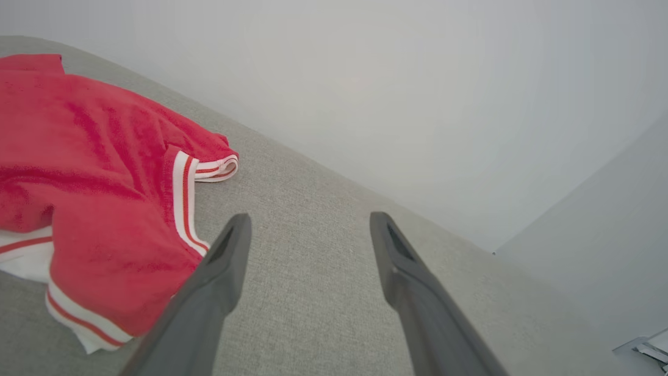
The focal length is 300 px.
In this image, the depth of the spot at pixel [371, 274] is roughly 0.302 meters.
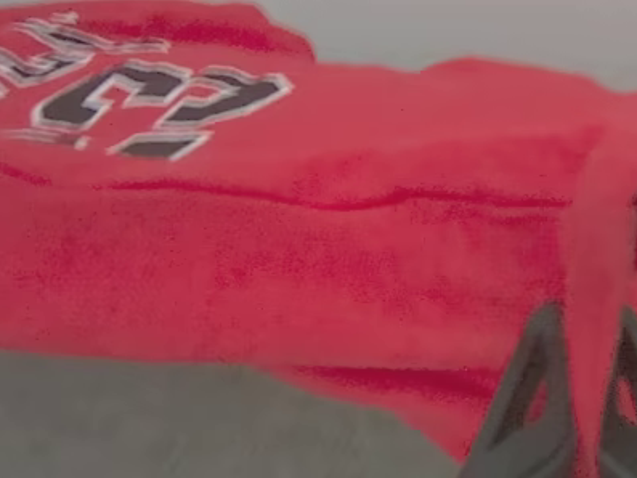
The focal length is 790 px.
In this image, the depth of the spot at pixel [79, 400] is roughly 0.216 meters.
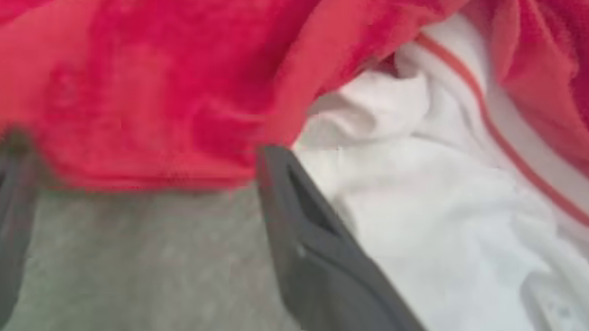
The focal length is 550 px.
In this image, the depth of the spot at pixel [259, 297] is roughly 0.150 meters.
